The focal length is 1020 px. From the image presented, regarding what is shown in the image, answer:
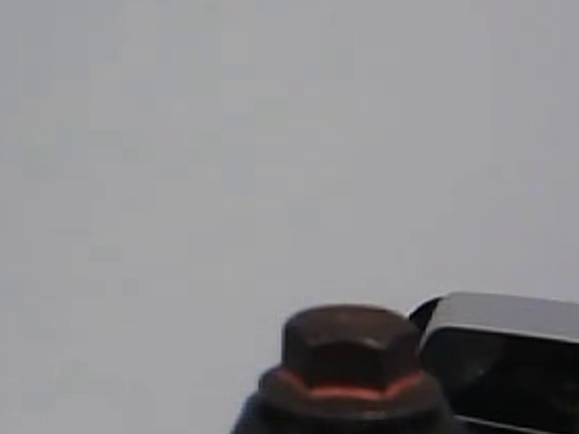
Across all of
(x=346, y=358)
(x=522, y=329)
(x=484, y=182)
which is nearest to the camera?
(x=346, y=358)

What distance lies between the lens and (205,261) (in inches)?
23.08

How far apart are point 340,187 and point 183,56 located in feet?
0.365

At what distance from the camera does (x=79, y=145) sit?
0.582m

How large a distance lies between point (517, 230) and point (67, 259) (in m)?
0.260

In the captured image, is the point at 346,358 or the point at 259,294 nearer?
the point at 346,358

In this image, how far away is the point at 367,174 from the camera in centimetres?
55.2

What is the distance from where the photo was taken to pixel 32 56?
0.574 m

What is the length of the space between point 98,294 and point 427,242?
0.197 metres

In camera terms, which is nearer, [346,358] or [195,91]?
[346,358]

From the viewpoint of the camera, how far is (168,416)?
24.40 inches

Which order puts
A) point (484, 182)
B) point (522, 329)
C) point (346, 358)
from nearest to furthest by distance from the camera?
point (346, 358) < point (522, 329) < point (484, 182)

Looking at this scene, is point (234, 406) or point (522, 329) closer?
point (522, 329)

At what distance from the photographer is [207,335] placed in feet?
1.966

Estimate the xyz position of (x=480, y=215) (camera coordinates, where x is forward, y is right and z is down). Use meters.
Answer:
(0.544, 0.103, -0.001)

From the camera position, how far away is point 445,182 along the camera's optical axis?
0.543m

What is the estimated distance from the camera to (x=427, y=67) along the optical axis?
528 millimetres

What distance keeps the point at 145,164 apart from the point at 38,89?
2.89 inches

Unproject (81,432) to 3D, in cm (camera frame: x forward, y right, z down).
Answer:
(63.6, -12.7, 13.2)

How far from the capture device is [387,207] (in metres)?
0.554

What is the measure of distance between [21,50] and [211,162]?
4.85 inches

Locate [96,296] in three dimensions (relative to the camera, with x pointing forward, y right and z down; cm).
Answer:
(60.7, -11.4, 4.7)

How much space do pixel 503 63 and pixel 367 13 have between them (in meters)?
0.075
